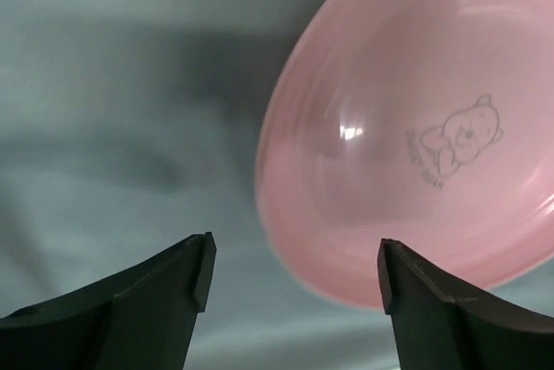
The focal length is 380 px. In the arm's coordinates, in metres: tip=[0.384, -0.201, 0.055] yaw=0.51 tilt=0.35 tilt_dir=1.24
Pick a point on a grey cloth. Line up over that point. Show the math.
Grey cloth: at (138, 71)
Where the gripper would land: (279, 202)
Gap right in the image ≈ -0.045 m
Gap up in the image ≈ 0.062 m
Image right, in the arm's axes = (cos(yaw), sin(yaw)) = (cos(0.51), sin(0.51)) = (0.873, 0.488)
Image up, in the arm's axes = (-sin(yaw), cos(yaw)) = (-0.488, 0.873)
Move = gap right × image right + gap up × image up = -0.045 × (0.873, 0.488) + 0.062 × (-0.488, 0.873) = (-0.070, 0.032) m
New position = tip + move = (0.384, -0.201) + (-0.070, 0.032) = (0.314, -0.169) m
Distance to move = √((-0.070)² + 0.032²) = 0.077 m
Lined up to begin with (within 0.02 m)? 0.077 ≥ 0.02, so no
